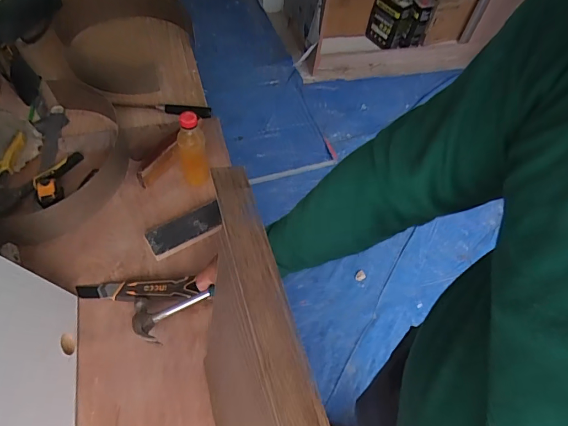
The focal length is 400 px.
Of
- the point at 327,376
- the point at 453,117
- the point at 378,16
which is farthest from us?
the point at 378,16

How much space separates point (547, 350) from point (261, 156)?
154.2cm

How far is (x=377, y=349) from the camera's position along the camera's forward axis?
130.0cm

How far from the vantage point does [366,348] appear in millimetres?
1290

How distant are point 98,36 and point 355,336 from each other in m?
1.110

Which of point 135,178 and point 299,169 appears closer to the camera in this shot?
point 135,178

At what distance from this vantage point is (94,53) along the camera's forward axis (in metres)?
0.971

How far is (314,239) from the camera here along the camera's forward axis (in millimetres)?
485

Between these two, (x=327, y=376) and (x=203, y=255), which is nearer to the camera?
(x=203, y=255)

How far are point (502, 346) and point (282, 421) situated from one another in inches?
5.15

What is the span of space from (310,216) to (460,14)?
191.4 centimetres

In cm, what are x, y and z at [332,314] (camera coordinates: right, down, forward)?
(16.3, 33.8, 133.9)

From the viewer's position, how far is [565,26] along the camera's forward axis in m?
0.199

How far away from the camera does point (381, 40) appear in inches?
76.95

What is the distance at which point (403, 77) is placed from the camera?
202.2cm

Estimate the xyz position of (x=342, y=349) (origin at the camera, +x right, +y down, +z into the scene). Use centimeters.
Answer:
(18.8, 43.5, 128.1)

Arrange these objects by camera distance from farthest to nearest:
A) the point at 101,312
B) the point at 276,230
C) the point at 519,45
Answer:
the point at 101,312 > the point at 276,230 > the point at 519,45

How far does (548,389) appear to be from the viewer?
0.192 m

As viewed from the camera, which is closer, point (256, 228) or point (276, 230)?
point (256, 228)

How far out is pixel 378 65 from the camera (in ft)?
6.535

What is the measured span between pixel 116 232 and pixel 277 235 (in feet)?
1.273

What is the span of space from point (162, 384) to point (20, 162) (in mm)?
557

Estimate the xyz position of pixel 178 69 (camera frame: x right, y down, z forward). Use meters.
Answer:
(-0.261, -0.356, 1.017)
